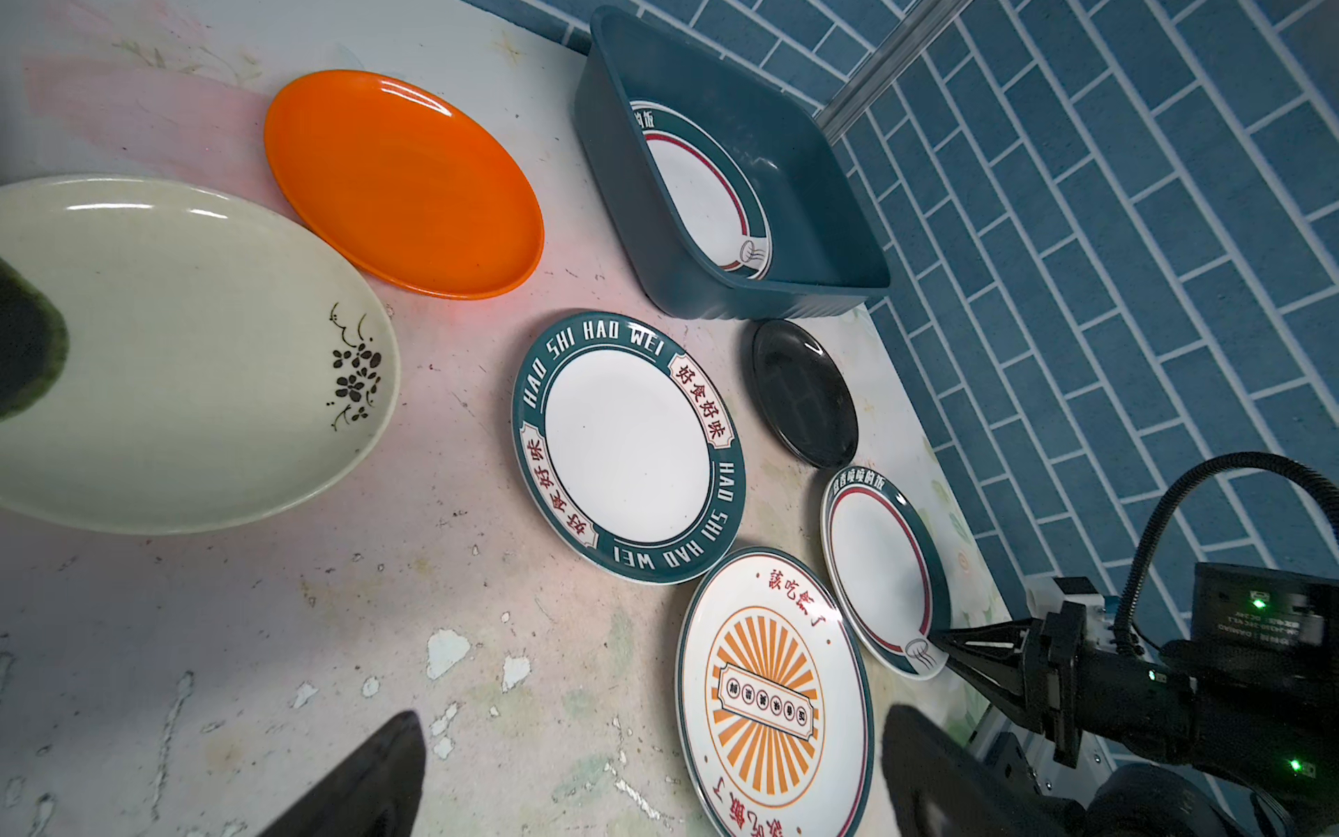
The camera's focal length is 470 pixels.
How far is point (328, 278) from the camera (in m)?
0.239
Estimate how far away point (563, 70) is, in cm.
43.6
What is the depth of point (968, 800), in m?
0.067
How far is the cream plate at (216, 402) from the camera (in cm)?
20.5
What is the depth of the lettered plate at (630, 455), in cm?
29.5
